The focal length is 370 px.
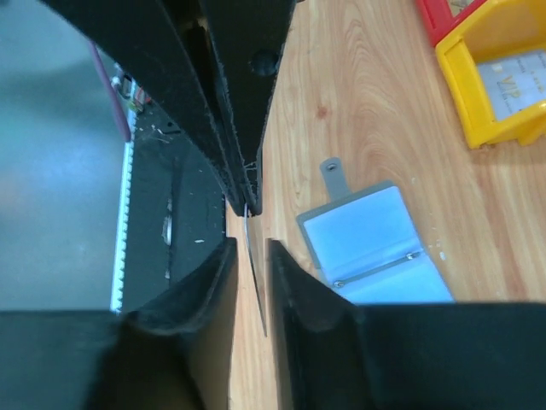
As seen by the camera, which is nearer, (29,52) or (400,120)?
(400,120)

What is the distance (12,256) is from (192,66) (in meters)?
0.474

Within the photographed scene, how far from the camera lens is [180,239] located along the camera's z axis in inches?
15.75

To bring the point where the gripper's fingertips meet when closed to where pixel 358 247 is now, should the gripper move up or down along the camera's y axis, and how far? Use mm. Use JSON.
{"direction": "down", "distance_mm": 23}

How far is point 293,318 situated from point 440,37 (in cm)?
40.2

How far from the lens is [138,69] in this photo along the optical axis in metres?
0.086

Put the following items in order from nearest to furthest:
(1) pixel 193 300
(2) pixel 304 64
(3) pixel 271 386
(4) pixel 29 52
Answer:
(1) pixel 193 300 → (3) pixel 271 386 → (2) pixel 304 64 → (4) pixel 29 52

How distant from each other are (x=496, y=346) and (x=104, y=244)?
44.3 centimetres

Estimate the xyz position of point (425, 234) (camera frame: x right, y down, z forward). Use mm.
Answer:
(146, 28, 359)

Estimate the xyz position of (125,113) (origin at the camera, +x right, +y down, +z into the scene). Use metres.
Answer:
(-0.193, -0.120, 0.469)

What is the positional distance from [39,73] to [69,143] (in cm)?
14.8

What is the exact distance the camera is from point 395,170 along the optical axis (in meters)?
0.384

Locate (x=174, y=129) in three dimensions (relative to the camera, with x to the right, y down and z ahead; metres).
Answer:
(-0.120, -0.092, 0.440)

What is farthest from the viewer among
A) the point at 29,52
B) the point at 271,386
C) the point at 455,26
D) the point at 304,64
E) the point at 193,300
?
the point at 29,52

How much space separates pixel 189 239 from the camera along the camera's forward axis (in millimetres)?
399

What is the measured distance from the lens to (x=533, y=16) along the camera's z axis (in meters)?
0.354

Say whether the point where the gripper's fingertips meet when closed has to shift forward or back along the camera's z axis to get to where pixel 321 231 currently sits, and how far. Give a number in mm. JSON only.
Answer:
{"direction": "forward", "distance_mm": 206}

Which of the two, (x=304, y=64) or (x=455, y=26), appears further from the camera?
(x=304, y=64)

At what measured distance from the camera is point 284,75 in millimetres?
447

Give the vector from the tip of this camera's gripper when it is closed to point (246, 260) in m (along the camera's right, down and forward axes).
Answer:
(-0.015, 0.041, 0.235)

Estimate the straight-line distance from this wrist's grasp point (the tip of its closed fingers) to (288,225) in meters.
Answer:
0.240

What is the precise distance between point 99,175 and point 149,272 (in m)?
0.148

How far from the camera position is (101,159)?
0.455 meters

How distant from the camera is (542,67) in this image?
15.08 inches

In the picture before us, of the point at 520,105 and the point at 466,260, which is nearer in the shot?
the point at 466,260

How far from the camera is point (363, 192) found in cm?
36.6
